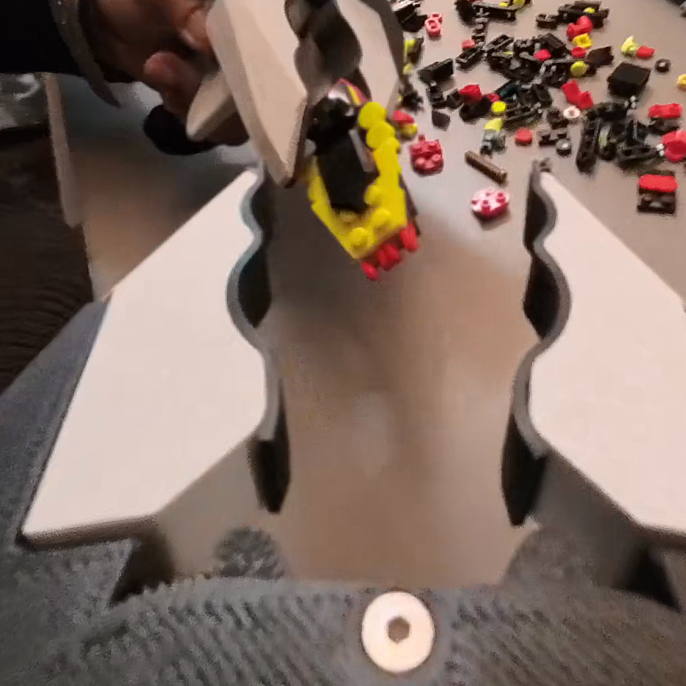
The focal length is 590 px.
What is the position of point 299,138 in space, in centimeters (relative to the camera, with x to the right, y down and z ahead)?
(-1.2, -5.9, 16.1)

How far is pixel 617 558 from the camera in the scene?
69 millimetres

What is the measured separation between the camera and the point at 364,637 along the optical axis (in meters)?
0.056

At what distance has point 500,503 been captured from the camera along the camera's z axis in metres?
0.197

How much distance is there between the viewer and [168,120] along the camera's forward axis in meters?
0.294

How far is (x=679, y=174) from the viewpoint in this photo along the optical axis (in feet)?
0.804

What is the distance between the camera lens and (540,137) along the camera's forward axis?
0.889ft

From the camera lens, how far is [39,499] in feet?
0.237

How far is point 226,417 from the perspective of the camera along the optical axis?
7.8 centimetres

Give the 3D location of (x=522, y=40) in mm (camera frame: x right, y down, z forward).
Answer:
(105, -176, 308)

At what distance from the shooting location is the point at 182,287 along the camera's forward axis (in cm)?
9.7

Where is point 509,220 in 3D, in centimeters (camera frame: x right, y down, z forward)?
(7.6, -5.6, 25.3)
